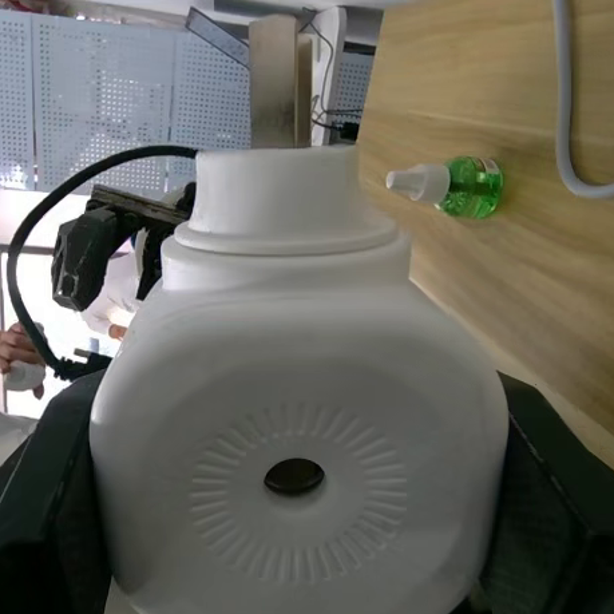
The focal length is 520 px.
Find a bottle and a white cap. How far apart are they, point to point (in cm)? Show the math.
Bottle: pixel (466, 186), depth ≈ 36.6 cm
White cap: pixel (424, 183), depth ≈ 37.3 cm
Gap in the image plane ≈ 2.8 cm
Depth gap = 37.3 - 36.6 = 0.7 cm
Straight-line distance = √(gap in the image plane² + depth gap²) = √(2.8² + 0.7²) = 2.9 cm
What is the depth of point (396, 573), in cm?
7.4
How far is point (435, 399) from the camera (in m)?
0.065
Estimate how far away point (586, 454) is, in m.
0.063
